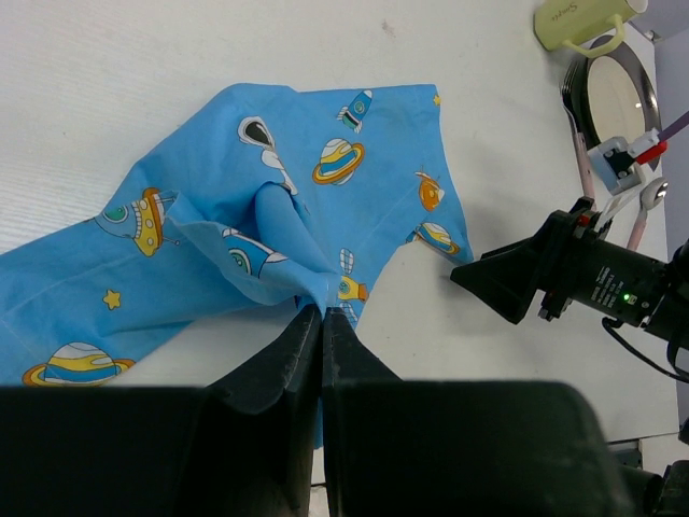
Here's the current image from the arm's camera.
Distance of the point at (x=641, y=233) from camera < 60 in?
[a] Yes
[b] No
a
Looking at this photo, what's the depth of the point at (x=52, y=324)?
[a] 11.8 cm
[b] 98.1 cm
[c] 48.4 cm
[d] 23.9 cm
d
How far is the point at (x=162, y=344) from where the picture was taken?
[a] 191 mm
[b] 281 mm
b
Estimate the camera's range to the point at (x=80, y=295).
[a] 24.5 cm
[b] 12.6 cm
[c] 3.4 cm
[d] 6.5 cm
a
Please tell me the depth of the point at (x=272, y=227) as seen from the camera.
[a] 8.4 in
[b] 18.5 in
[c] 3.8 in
a
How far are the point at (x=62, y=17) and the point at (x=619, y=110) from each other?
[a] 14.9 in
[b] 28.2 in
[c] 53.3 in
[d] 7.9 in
b
